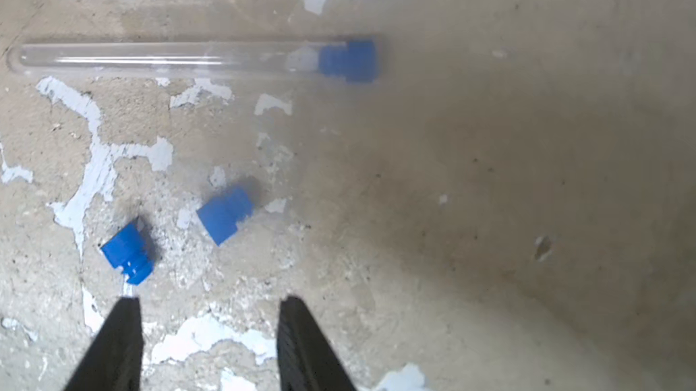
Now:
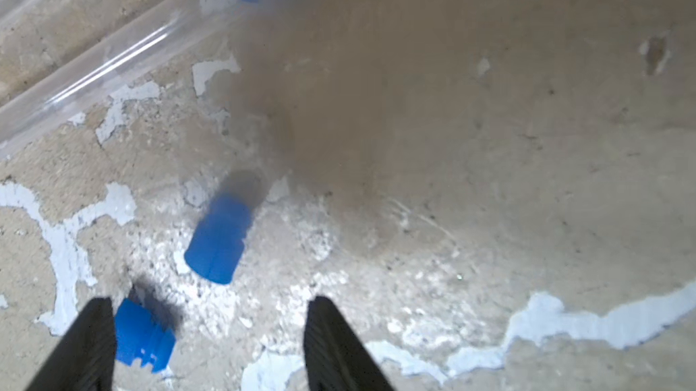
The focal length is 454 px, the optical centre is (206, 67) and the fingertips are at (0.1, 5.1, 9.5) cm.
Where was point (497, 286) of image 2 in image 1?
[388, 346]
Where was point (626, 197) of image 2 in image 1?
[491, 328]
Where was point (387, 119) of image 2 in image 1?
[369, 199]
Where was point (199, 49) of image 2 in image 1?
[271, 85]
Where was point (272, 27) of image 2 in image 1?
[326, 100]
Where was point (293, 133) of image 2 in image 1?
[304, 174]
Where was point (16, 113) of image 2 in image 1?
[121, 53]
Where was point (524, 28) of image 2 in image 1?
[476, 189]
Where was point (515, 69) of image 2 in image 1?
[460, 211]
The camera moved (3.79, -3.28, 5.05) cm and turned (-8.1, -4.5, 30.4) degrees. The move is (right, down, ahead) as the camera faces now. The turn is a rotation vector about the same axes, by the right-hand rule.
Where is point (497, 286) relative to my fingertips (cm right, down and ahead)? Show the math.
In image 1: (388, 346)
Lens distortion: small
Without the rotation = (388, 346) rotated by (8.1, 4.5, -30.4) degrees = (518, 143)
Disparity in y = 143 - 286 = -143 px
Pixels from centre = 143 - 67 = 76 px
Depth = (focal length * move down - pixels from centre * move ahead) / disparity = (454 * (-3.28) - 76 * 5.05) / (-143) = (-1489.12 - 383.8) / (-143) = -1872.92 / (-143) = 13.1 cm
Right of the camera ≈ 8.4 cm
Down from the camera ≈ 5.9 cm
From the fingertips = (right, down, depth) - fingertips = (8.4, 5.9, 13.1) - (0.1, 5.1, 9.5) = (8.3, 0.8, 3.6) cm
If I closed now, would that point be between the fingertips? no
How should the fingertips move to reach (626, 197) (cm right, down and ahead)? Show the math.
In image 1: (491, 328)
Lens distortion: small, but non-square pixels can throw off triangulation
Depth by eye ≈ 11.6 cm
Right of the camera ≈ 10.8 cm
Down from the camera ≈ 3.1 cm
From the fingertips = (right, down, depth) - fingertips = (10.8, 3.1, 11.6) - (0.1, 5.1, 9.5) = (10.7, -2.0, 2.1) cm
If I closed now, would that point be between the fingertips? no
